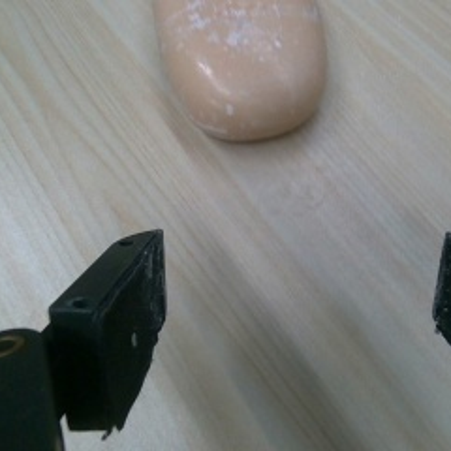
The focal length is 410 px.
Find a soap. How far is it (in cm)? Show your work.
Location: (245, 62)
Opposite edges: (168, 71), (326, 71)
Apparent span = 326 − 168 = 158 px
Real span ≈ 5.3 cm
Depth = focal length × real span ÷ apparent span = 410 × 5.3 ÷ 158 = 13.8 cm
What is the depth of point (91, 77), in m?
0.158
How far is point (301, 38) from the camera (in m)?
0.135
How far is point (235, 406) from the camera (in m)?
0.127
